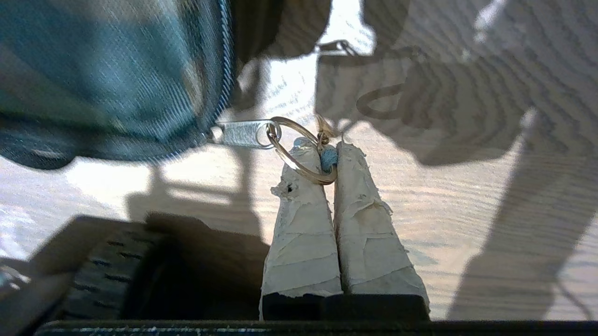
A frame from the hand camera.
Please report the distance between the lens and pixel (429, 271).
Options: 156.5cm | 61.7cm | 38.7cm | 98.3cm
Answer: 38.7cm
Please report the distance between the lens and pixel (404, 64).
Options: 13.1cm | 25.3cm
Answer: 25.3cm
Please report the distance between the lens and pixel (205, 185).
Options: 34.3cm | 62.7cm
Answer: 34.3cm
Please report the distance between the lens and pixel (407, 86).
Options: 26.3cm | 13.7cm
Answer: 26.3cm
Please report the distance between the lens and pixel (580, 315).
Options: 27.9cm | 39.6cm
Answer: 39.6cm
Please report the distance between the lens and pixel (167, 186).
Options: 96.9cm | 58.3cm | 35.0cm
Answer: 35.0cm
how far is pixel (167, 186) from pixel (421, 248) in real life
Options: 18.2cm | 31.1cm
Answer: 31.1cm
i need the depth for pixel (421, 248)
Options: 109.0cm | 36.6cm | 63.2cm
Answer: 36.6cm
